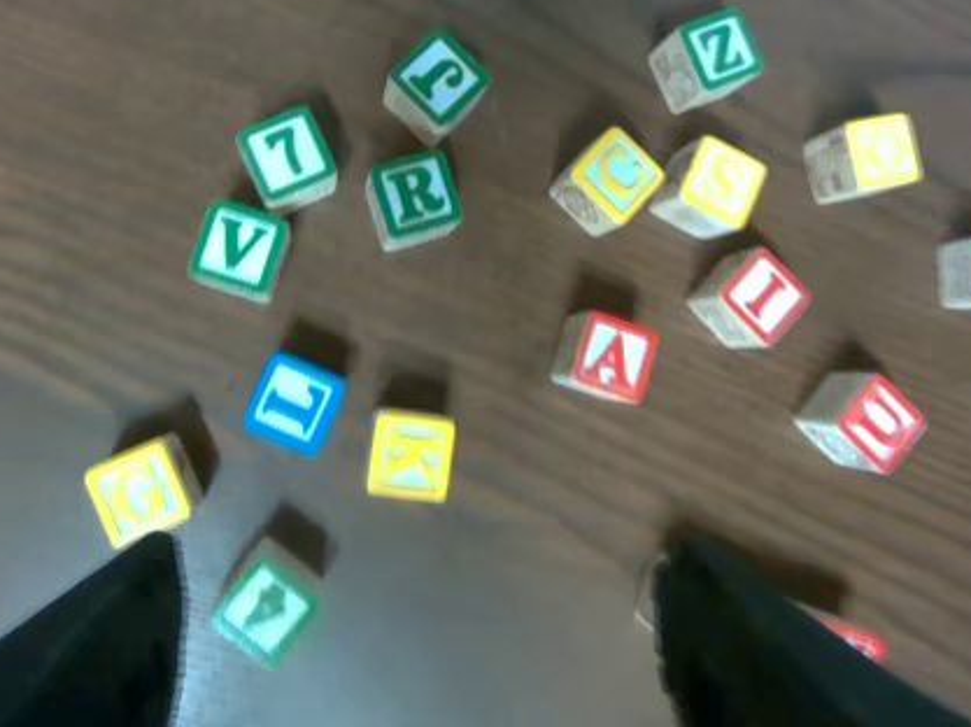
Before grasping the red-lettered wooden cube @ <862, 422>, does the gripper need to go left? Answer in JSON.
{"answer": false}
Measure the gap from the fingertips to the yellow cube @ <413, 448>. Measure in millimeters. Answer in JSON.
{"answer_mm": 188}
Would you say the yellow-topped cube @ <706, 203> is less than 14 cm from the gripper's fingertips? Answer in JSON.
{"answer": false}
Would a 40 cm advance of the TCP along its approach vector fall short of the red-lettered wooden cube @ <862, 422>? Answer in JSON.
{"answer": false}
